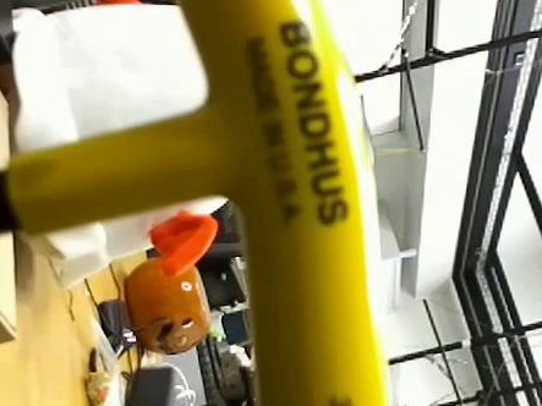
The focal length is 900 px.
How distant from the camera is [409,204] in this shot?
19.033 feet

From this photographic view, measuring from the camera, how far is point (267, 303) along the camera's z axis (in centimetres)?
13.7

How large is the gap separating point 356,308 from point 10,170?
5.9 cm

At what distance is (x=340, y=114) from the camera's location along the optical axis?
13.5cm

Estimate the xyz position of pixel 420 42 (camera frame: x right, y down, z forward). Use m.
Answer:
(0.802, -0.859, 4.999)

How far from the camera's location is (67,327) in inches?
28.50

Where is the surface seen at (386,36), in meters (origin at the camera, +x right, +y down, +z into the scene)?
(0.614, -0.889, 4.979)

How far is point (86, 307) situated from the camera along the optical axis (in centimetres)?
81.1

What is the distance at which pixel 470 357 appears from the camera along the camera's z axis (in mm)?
5588

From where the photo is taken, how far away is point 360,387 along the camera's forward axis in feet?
0.449

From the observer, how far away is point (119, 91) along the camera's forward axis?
0.579 meters

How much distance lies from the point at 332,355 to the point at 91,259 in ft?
1.585

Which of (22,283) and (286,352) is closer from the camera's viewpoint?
(286,352)

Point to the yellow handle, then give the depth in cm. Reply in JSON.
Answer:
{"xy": [301, 196], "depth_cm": 13.3}

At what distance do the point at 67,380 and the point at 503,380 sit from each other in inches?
198.26

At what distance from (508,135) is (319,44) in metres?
5.668

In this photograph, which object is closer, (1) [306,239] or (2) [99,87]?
(1) [306,239]

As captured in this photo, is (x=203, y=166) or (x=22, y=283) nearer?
(x=203, y=166)
